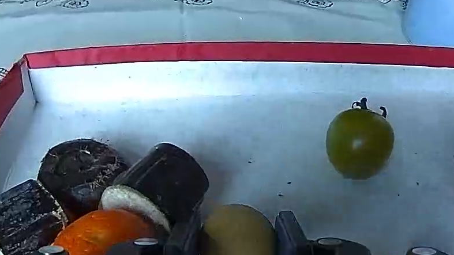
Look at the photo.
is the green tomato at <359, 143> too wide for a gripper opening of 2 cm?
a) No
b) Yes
b
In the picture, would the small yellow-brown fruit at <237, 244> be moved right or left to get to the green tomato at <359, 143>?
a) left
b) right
b
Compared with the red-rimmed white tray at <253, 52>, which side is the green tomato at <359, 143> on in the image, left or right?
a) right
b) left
a
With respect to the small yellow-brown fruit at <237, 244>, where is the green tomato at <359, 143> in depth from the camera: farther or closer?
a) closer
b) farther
b
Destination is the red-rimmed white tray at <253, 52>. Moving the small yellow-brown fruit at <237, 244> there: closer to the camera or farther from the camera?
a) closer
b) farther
b
